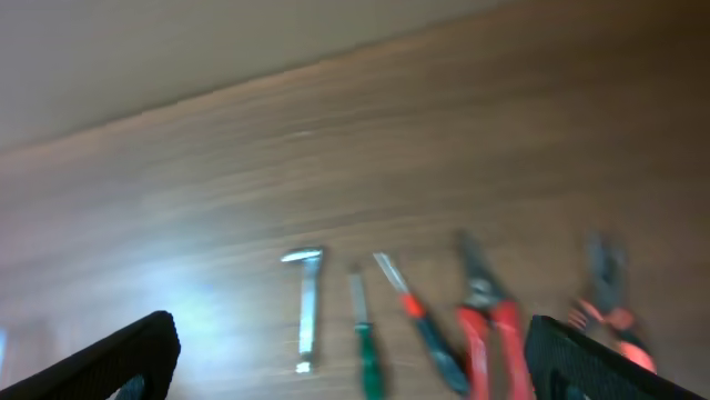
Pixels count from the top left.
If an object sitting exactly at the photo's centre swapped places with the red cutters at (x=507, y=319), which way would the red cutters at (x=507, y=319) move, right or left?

left

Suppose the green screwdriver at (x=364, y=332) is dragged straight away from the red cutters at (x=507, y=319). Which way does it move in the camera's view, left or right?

left

